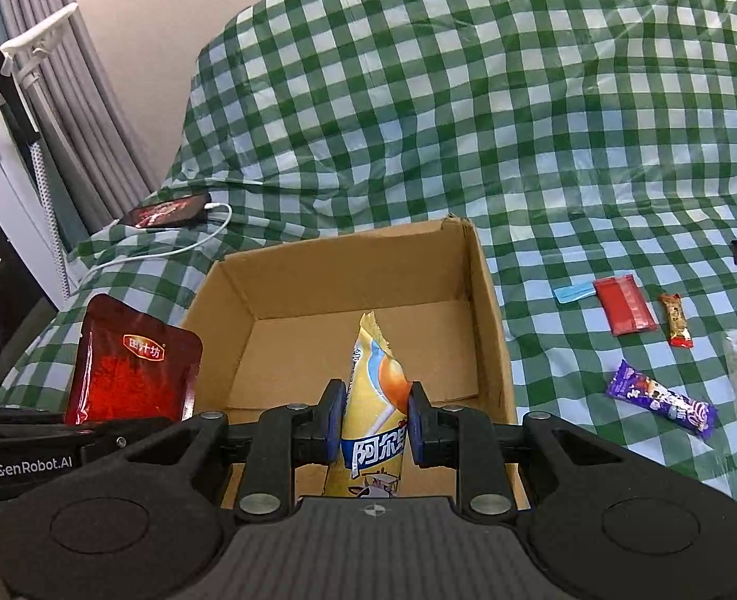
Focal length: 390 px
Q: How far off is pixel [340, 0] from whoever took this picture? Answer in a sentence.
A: Pixel [340, 0] lies at roughly 18.5 inches from the camera.
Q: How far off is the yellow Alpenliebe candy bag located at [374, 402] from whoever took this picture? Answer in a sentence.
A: The yellow Alpenliebe candy bag located at [374, 402] lies at roughly 4.7 inches from the camera.
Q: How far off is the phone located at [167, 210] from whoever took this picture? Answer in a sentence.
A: The phone located at [167, 210] lies at roughly 20.1 inches from the camera.
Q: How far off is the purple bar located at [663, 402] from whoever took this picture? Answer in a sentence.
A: The purple bar located at [663, 402] lies at roughly 11.0 inches from the camera.
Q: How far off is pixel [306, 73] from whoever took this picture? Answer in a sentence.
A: Pixel [306, 73] lies at roughly 21.3 inches from the camera.
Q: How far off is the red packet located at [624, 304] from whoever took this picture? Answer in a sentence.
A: The red packet located at [624, 304] lies at roughly 14.9 inches from the camera.
